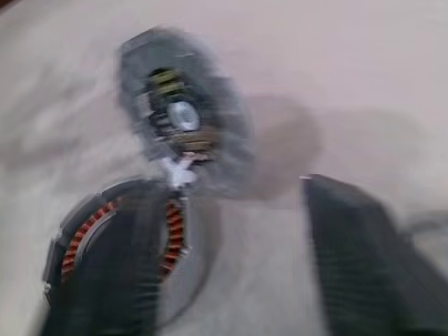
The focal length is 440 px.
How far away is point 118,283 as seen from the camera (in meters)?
0.066

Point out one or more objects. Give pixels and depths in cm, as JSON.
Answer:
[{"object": "lid", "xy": [180, 112], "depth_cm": 21.8}]

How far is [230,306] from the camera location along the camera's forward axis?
0.215 m

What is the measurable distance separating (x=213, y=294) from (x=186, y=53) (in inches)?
4.65

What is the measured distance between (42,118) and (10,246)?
0.466 feet

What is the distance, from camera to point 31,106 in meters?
0.425

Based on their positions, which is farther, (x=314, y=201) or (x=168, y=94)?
(x=168, y=94)

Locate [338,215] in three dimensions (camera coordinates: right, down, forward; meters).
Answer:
(0.021, 0.009, 0.082)

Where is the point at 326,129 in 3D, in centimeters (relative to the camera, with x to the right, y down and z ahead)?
(6.0, -2.3, 26.1)

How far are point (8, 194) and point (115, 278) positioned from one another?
0.320 m

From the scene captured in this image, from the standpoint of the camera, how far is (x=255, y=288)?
0.216m

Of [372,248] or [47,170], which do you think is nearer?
[372,248]

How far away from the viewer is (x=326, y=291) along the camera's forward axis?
0.279 ft

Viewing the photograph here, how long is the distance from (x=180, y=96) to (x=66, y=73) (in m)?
0.275

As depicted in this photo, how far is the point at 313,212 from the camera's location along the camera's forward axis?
3.75 inches

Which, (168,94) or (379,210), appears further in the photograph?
(168,94)

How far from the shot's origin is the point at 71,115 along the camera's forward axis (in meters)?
0.384

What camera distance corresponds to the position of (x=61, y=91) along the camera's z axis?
0.420 metres
